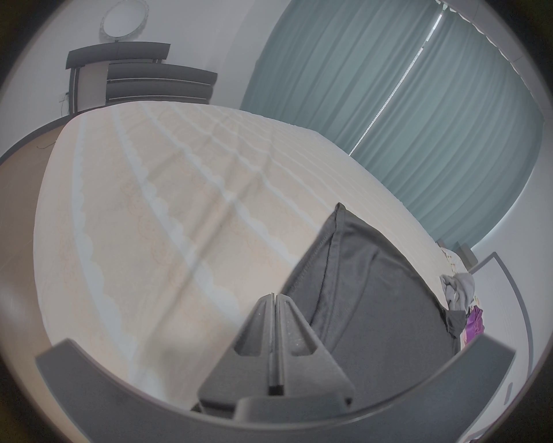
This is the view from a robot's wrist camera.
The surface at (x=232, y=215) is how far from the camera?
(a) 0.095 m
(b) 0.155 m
(b)
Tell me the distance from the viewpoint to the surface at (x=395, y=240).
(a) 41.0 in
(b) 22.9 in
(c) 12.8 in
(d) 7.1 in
(c)
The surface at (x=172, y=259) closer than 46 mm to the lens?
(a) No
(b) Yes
(a)
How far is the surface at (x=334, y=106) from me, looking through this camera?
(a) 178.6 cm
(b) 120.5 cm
(b)
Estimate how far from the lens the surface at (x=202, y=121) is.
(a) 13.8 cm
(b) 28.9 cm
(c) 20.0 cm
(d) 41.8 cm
(b)
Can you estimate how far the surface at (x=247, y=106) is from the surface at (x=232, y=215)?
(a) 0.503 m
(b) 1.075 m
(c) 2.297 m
(c)
